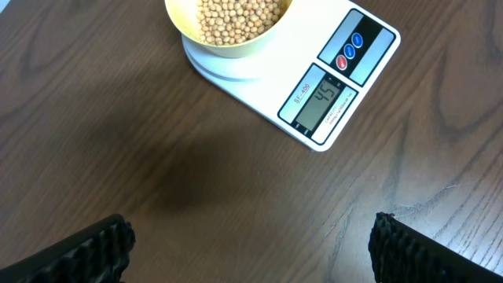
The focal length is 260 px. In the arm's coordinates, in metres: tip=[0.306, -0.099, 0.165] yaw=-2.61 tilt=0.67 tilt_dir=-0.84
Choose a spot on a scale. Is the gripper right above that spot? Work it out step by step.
Scale: at (302, 82)
Going straight down, the gripper lands at: (277, 208)
Offset right in the picture ~ 0.027 m
Offset up in the picture ~ 0.125 m
Picture right, in the arm's axes = (cos(yaw), sin(yaw)) = (cos(-2.61), sin(-2.61)) = (-0.862, -0.507)
Picture up, in the arm's axes = (-sin(yaw), cos(yaw)) = (0.507, -0.862)
Move = offset right * picture right + offset up * picture up = 0.027 * (-0.862, -0.507) + 0.125 * (0.507, -0.862) = (0.040, -0.121) m
Target = tip + move = (0.306, -0.099) + (0.040, -0.121) = (0.346, -0.220) m
Distance to move = sqrt(0.040**2 + (-0.121)**2) = 0.127 m
Lined up (within 0.02 m)? 0.127 >= 0.02, so no
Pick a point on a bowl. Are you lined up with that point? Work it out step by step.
Bowl: at (185, 24)
Going straight down, the gripper lands at: (277, 208)
Offset right in the picture ~ -0.079 m
Offset up in the picture ~ 0.167 m
Picture right, in the arm's axes = (cos(yaw), sin(yaw)) = (cos(-2.61), sin(-2.61)) = (-0.862, -0.507)
Picture up, in the arm's axes = (-sin(yaw), cos(yaw)) = (0.507, -0.862)
Move = offset right * picture right + offset up * picture up = -0.079 * (-0.862, -0.507) + 0.167 * (0.507, -0.862) = (0.153, -0.104) m
Target = tip + move = (0.306, -0.099) + (0.153, -0.104) = (0.459, -0.203) m
Distance to move = sqrt(0.153**2 + (-0.104)**2) = 0.185 m
Lined up (within 0.02 m)? 0.185 >= 0.02, so no
